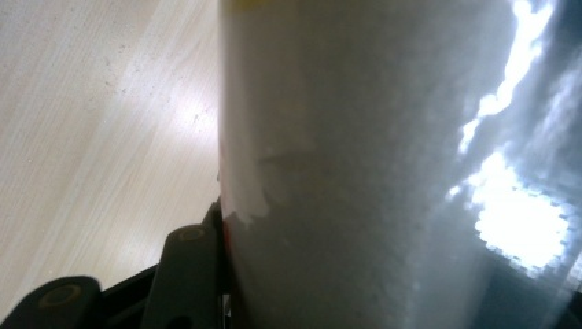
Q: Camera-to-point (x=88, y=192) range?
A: About 8.5 inches.
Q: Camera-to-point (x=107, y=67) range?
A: About 7.3 inches.
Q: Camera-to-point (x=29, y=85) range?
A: About 5.7 inches.
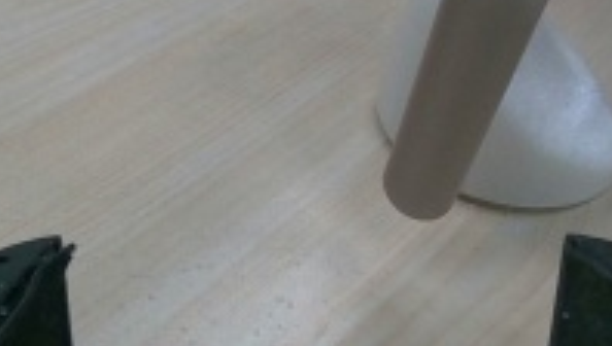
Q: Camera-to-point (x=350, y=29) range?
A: About 9.8 inches.
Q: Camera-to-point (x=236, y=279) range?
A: About 6.6 inches.
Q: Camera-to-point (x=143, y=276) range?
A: About 6.5 inches.
